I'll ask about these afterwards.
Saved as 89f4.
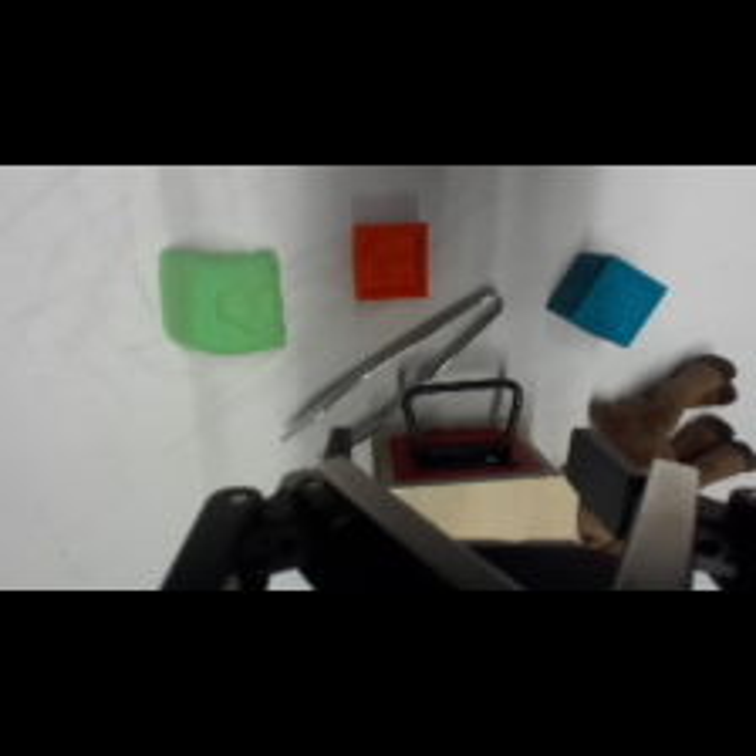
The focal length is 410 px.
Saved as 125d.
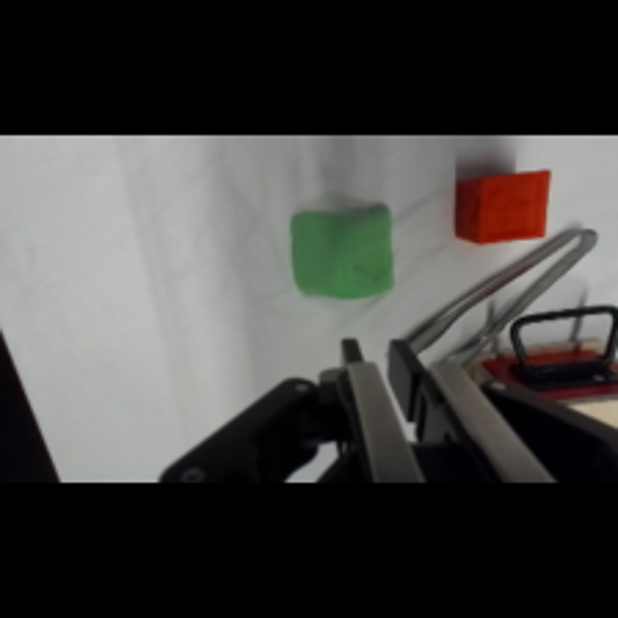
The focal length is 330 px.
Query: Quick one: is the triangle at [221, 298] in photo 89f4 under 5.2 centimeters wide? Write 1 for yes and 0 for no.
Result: 0
